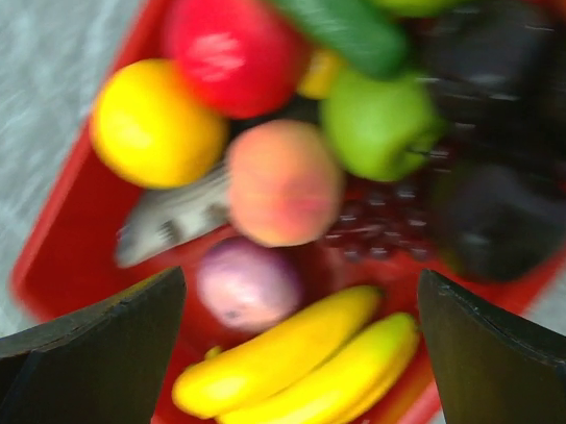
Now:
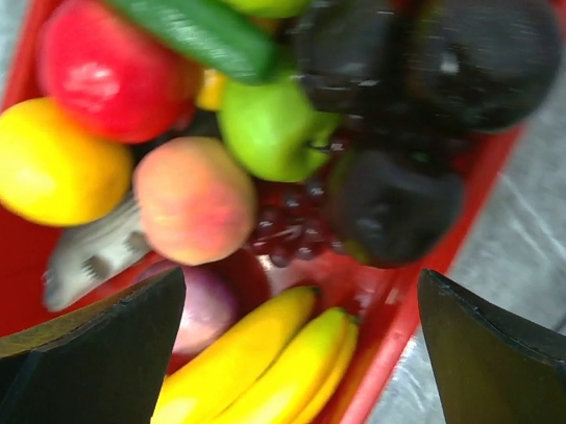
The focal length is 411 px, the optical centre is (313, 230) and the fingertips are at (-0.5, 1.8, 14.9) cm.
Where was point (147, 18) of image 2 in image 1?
out of view
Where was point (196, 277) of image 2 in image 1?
[271, 259]
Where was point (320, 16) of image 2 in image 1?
[466, 22]
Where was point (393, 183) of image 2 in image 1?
[510, 200]
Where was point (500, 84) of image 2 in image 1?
out of view
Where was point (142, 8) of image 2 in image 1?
out of view
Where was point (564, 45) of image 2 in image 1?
out of view
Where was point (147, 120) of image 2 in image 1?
[259, 97]
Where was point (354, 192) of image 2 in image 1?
[465, 203]
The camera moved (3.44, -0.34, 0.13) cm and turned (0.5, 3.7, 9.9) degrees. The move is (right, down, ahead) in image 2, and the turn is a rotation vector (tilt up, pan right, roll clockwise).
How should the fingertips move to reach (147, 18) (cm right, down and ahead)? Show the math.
In image 1: out of view, so can't triangulate
Depth by eye ~ 19.5 cm
Right of the camera ~ -8.0 cm
Down from the camera ~ -10.2 cm
Offset = (right, down, depth) - fingertips = (-8.0, -10.2, 19.5) - (-0.5, 1.8, 14.9) = (-7.5, -12.0, 4.6) cm
Between the fingers? no
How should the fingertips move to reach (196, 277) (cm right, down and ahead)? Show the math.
In image 1: (271, 259)
Lens distortion: small
Corrected for the turn = (271, 259) rotated by (-0.5, -3.7, -9.9) degrees = (250, 272)
Parallax in x = 250 - 196 = 54 px
Pixels from centre = 250 - 313 = -63 px
Depth = (focal length * move right - pixels from centre * move ahead) / parallax = (411 * 3.44 - (-63) * 0.13) / 54 = (1413.84 - (-8.19)) / 54 = 1422.03 / 54 = 26.3 cm
Right of the camera = (x - centre x) * depth / focal length = (196 - 313) * 26.3 / 411 = -7.5 cm
Down from the camera = (y - centre y) * depth / focal length = (277 - 230) * 26.3 / 411 = 3.0 cm
Offset = (right, down, depth) - fingertips = (-7.5, 3.0, 26.3) - (-0.5, 1.8, 14.9) = (-7.0, 1.2, 11.4) cm
Between the fingers? no
